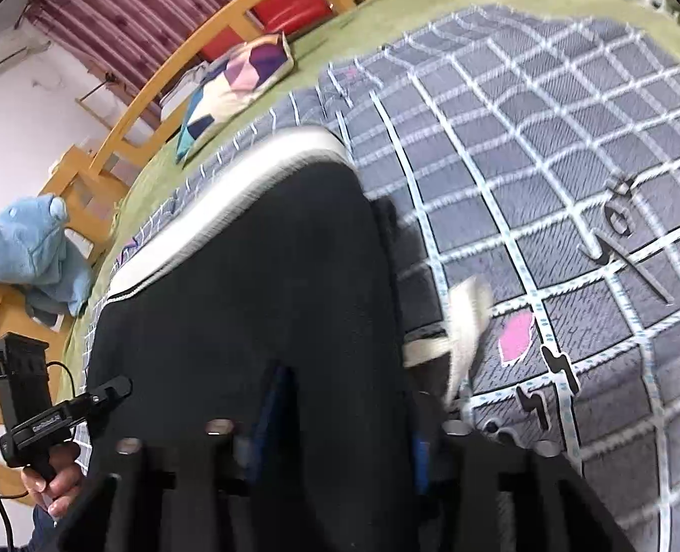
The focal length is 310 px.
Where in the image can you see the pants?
(252, 301)

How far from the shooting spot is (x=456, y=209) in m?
0.170

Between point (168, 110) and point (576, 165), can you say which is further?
point (168, 110)

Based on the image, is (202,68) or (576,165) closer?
(576,165)

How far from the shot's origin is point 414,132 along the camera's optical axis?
22.2 cm

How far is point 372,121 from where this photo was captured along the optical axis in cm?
25.9

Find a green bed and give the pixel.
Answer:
(382, 10)

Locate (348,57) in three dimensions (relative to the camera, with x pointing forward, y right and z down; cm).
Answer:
(43.0, 1.6, -37.2)

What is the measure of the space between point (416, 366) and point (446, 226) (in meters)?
0.081

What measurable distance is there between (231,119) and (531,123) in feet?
2.021

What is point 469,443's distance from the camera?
7.1 centimetres

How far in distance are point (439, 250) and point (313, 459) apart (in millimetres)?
122

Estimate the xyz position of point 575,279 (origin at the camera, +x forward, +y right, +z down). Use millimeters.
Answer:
(112, 108, 0)

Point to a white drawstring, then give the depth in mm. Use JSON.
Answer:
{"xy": [463, 321], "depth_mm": 123}

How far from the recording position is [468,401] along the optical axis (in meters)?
0.116

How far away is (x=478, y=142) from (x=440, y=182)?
4.4 centimetres

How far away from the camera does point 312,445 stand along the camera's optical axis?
0.103 m

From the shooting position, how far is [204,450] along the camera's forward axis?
0.067 meters

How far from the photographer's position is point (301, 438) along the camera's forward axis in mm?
107

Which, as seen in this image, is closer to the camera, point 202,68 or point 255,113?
point 255,113

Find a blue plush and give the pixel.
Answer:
(26, 251)
